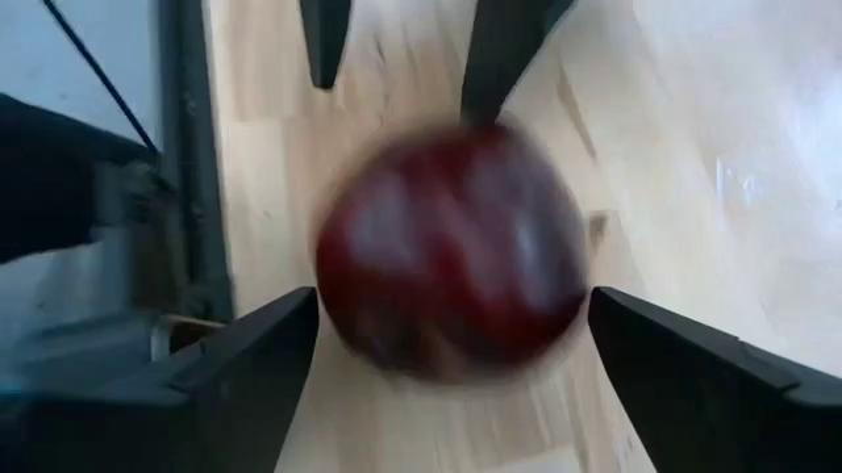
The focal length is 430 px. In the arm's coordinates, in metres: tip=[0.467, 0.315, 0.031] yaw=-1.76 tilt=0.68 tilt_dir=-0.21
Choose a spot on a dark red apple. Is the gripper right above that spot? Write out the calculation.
Dark red apple: at (451, 267)
Spot straight below the gripper: (461, 305)
Error right in the image ≈ -0.005 m
Error up in the image ≈ 0.004 m
Image right, in the arm's axes = (cos(yaw), sin(yaw)) = (cos(-1.76), sin(-1.76)) = (-0.188, -0.982)
Image up, in the arm's axes = (-sin(yaw), cos(yaw)) = (0.982, -0.188)
Move = error right * image right + error up * image up = -0.005 * (-0.188, -0.982) + 0.004 * (0.982, -0.188) = (0.005, 0.004) m
Target = tip + move = (0.467, 0.315) + (0.005, 0.004) = (0.472, 0.319) m
Distance to move = sqrt(0.005^2 + 0.004^2) = 0.006 m
Lined up (within 0.02 m)? 0.006 < 0.02, so yes
